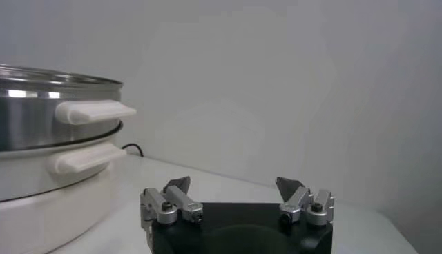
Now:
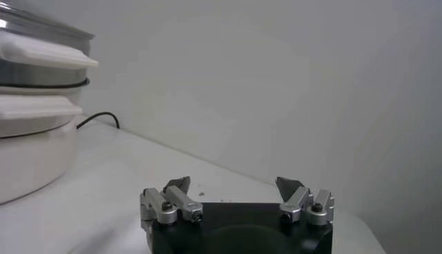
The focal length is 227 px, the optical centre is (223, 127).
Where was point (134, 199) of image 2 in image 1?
hidden
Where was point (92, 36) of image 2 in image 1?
[122, 84]
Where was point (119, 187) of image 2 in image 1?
hidden
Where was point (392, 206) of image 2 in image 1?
[410, 199]
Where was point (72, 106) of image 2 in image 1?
[116, 149]
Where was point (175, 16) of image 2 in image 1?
[183, 49]
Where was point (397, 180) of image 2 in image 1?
[411, 174]
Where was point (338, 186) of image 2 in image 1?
[355, 186]
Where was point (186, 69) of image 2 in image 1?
[199, 95]
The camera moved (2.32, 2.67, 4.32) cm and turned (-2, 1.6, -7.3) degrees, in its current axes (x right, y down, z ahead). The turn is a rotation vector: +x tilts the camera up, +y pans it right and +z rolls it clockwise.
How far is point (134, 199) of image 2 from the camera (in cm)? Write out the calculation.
Same point in image 1: hidden, so can't triangulate
Depth by eye ≈ 34.8 cm
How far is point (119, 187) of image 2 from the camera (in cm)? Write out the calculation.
Same point in image 1: hidden, so can't triangulate
Depth by eye ≈ 36.6 cm
